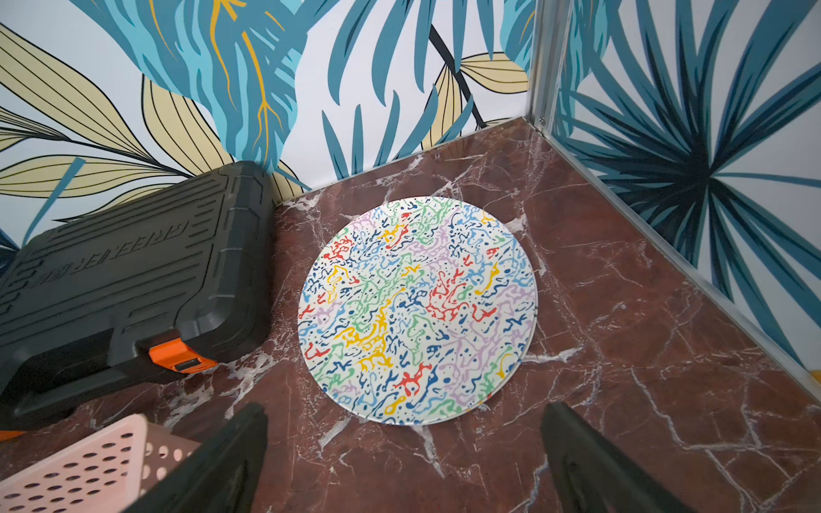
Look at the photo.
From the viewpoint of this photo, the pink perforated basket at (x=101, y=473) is 0.235 metres away.
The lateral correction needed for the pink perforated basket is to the left.
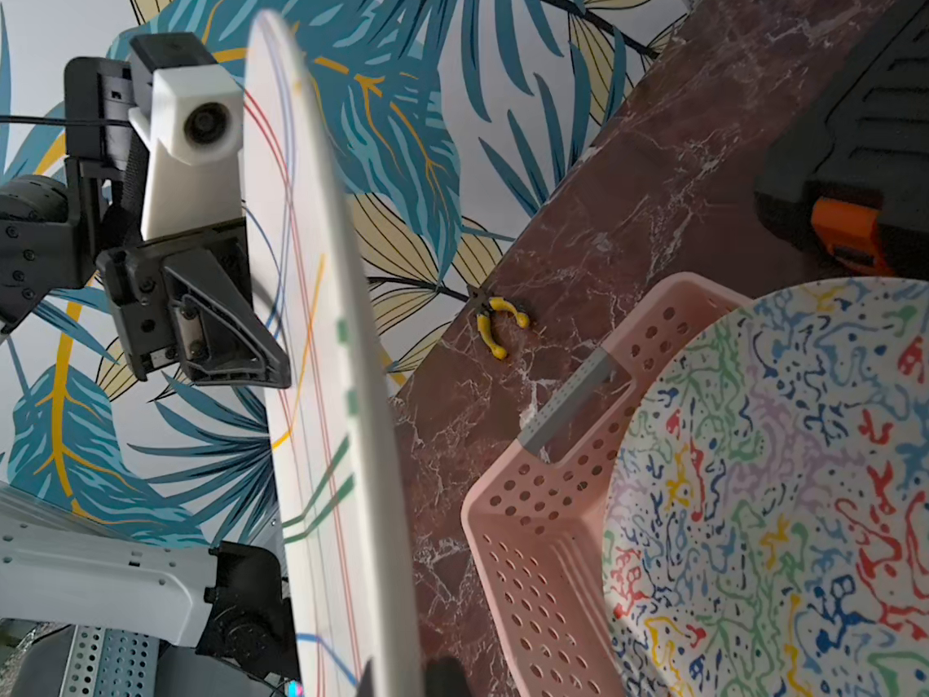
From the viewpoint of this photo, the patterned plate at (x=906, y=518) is 0.211 metres away.
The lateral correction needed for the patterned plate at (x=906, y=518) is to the right.
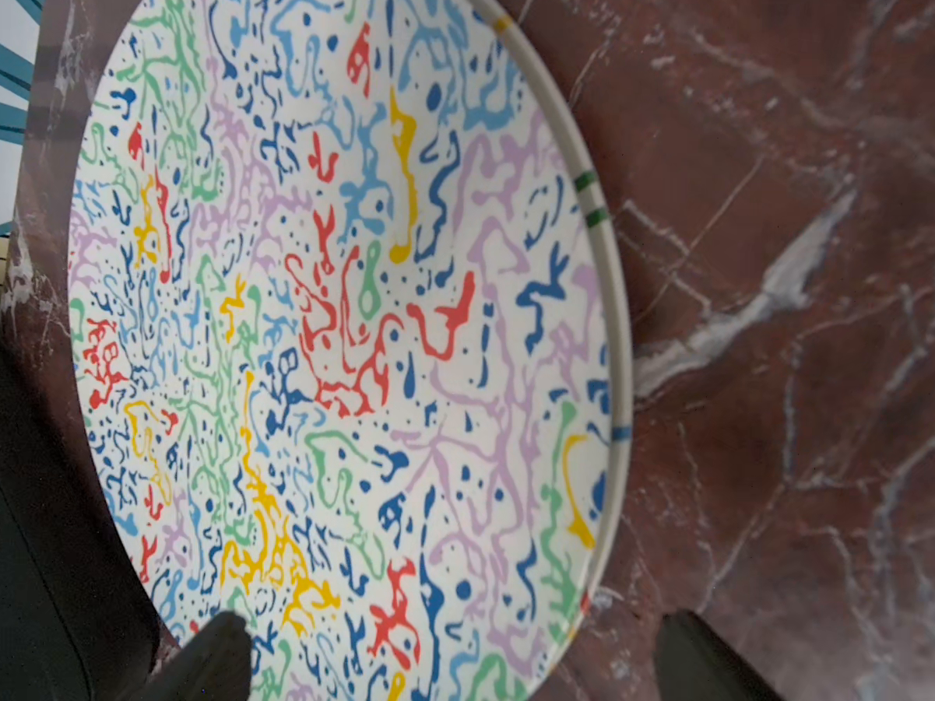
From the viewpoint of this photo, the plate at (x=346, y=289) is 0.162 metres away.
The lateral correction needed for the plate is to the left.
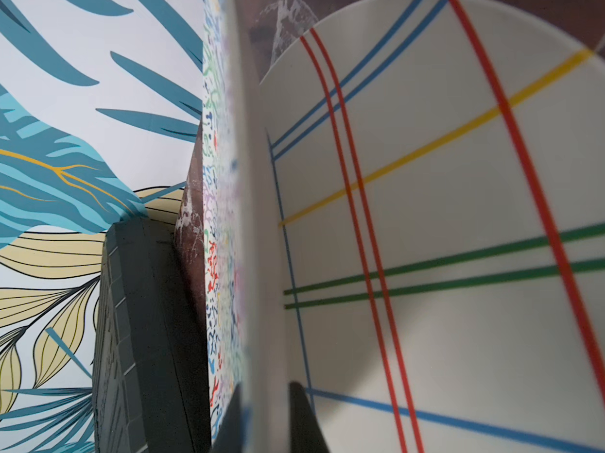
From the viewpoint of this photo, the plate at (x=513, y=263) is 0.100 metres away.
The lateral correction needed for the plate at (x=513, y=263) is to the right.
